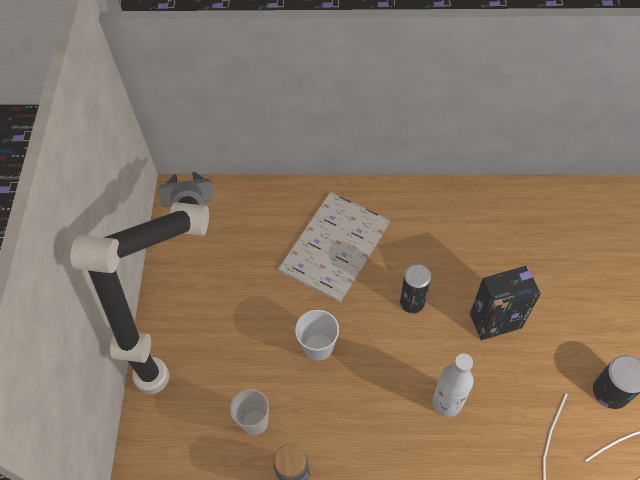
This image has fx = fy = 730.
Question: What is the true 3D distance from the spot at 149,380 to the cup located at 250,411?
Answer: Approx. 0.21 m.

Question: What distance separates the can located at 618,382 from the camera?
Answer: Approx. 1.36 m.

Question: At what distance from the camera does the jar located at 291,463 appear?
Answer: Approx. 1.31 m.

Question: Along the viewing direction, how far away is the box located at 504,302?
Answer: Approx. 1.38 m.

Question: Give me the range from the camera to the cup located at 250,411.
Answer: Approx. 1.46 m.

